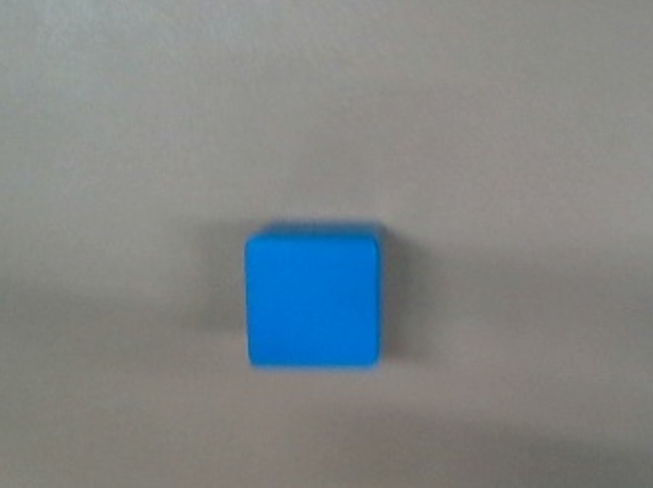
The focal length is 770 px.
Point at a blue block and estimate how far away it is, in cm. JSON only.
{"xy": [312, 274], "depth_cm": 28.2}
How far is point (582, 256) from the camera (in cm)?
33.3
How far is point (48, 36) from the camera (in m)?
0.312
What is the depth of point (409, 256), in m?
0.332
